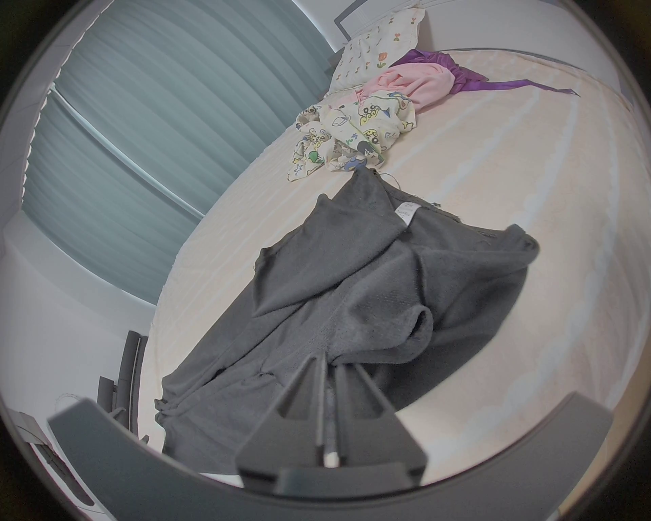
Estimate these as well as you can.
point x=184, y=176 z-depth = 1124 millimeters.
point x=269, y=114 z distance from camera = 1093 millimeters.
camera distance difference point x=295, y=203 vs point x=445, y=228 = 175 millimeters.
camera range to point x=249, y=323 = 184 millimeters.
